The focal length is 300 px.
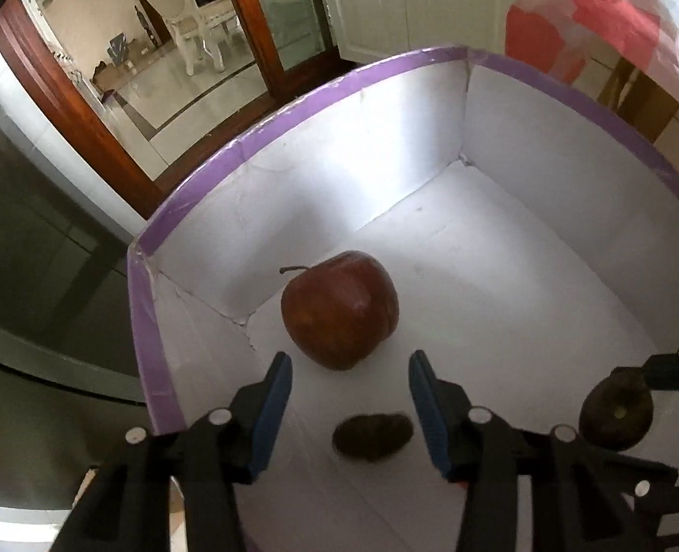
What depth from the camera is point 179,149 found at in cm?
118.8

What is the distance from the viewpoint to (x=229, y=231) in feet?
0.504

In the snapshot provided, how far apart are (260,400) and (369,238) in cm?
15.5

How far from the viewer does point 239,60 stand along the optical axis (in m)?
1.574

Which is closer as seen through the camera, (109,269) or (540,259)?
(540,259)

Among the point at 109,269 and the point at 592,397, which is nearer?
the point at 592,397

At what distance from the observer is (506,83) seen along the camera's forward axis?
5.55 inches

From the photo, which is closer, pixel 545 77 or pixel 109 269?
pixel 545 77

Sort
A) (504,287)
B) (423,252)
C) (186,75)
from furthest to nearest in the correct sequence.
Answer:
(186,75), (423,252), (504,287)

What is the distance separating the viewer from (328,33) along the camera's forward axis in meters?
1.033

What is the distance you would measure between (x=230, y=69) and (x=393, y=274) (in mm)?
2043

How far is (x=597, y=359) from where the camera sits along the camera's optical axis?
14.2 centimetres

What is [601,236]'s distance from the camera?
0.486 feet

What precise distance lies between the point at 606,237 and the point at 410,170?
156 mm

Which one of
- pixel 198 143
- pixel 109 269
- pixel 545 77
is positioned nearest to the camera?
pixel 545 77

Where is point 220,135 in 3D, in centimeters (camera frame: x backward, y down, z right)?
(-113.6, -61.4, -52.3)

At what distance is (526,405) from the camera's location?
0.145 m

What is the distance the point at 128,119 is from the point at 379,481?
2674 mm

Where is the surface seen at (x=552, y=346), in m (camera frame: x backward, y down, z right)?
(-0.156, 0.045, 0.139)

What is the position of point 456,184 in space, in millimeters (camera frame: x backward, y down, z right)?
(-223, -75, 95)

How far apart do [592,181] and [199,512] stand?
9.36 inches

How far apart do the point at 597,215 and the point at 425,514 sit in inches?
8.74

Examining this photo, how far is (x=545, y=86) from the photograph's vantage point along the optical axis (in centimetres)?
12.0
